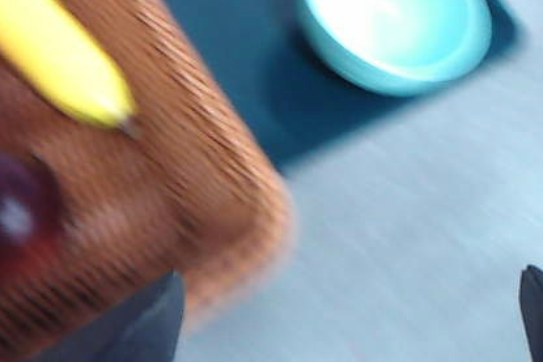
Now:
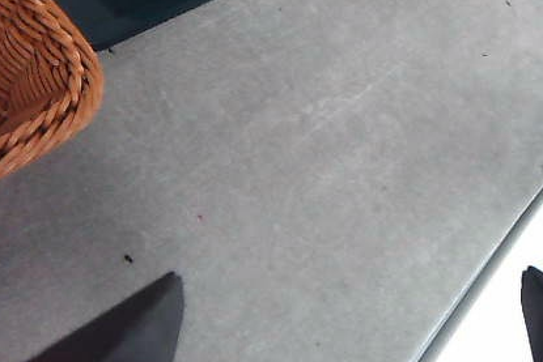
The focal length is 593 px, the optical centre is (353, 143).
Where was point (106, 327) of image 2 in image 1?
on the gripper
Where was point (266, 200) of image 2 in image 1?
[422, 339]
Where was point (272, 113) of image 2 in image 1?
[432, 244]
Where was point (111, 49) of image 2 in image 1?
[288, 174]
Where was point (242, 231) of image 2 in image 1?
out of view
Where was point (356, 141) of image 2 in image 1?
hidden
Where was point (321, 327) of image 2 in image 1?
out of view
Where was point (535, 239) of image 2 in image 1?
out of view
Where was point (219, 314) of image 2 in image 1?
out of view
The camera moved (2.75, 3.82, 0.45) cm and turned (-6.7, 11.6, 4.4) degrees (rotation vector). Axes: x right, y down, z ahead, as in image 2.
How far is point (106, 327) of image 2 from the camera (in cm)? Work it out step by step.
Same point in image 1: it moves with the camera, so can't triangulate
Depth by eye ≈ 9.7 cm
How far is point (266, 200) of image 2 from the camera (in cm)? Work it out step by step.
Same point in image 1: (422, 339)
Lens distortion: small
Without the rotation = (422, 339) rotated by (6.7, -11.6, -4.4) degrees = (313, 263)
Shift in y = 263 − 200 = 63 px
Pixels from centre = 263 − 143 = 120 px
Depth = (focal length × move down − pixels from centre × move ahead) ÷ shift = (593 × 3.82 − 120 × 0.45) ÷ 63 = (2265.26 − 54) ÷ 63 = 2211.26 ÷ 63 = 35.1 cm
